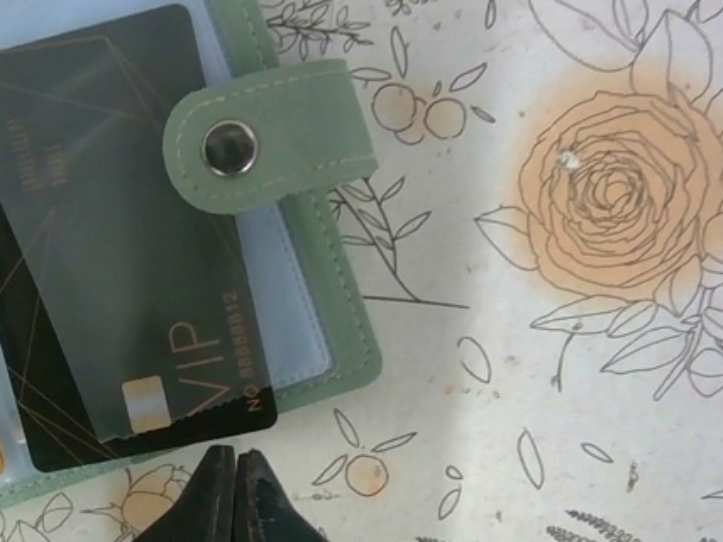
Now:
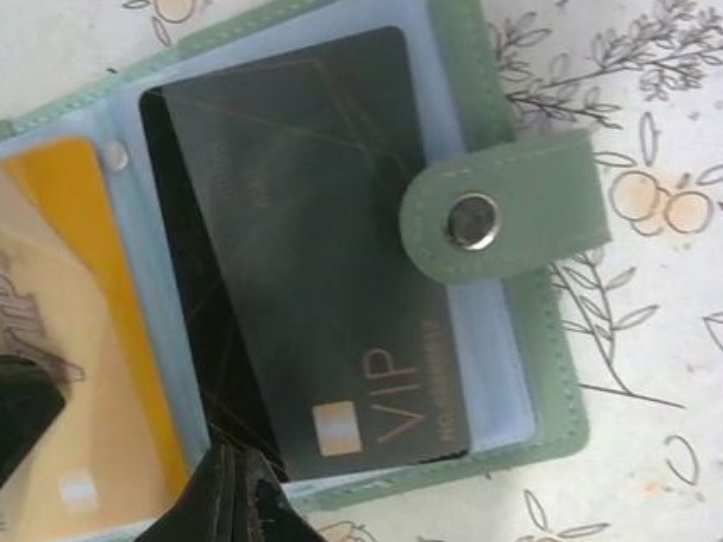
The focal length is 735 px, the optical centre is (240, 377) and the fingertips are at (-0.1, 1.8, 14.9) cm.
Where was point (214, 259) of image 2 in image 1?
[12, 237]
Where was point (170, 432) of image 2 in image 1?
out of view
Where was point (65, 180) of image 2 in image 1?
out of view
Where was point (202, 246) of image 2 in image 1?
[0, 224]
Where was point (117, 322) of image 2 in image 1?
out of view
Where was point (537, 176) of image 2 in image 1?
[291, 97]
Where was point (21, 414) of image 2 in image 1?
out of view
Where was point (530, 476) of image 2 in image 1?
[337, 398]
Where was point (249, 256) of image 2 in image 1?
[51, 234]
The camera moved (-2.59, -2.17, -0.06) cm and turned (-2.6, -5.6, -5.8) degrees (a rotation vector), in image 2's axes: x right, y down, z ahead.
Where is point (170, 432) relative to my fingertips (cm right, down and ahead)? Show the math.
Same point in image 1: out of view, so can't triangulate
Depth by eye ~ 16.3 cm
Right of the camera = (x - centre x) * depth / focal length = (170 - 240) * 16.3 / 735 = -1.6 cm
Down from the camera = (y - centre y) * depth / focal length = (432 - 377) * 16.3 / 735 = 1.2 cm
Offset = (right, down, depth) - fingertips = (-1.6, 1.2, 16.3) - (-0.1, 1.8, 14.9) = (-1.5, -0.6, 1.4) cm
Between the fingers? maybe
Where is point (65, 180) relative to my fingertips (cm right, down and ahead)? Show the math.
Same point in image 1: out of view, so can't triangulate
Depth by eye ~ 15.6 cm
Right of the camera = (x - centre x) * depth / focal length = (65 - 240) * 15.6 / 735 = -3.7 cm
Down from the camera = (y - centre y) * depth / focal length = (180 - 377) * 15.6 / 735 = -4.2 cm
Offset = (right, down, depth) - fingertips = (-3.7, -4.2, 15.6) - (-0.1, 1.8, 14.9) = (-3.6, -6.0, 0.7) cm
Between the fingers? no
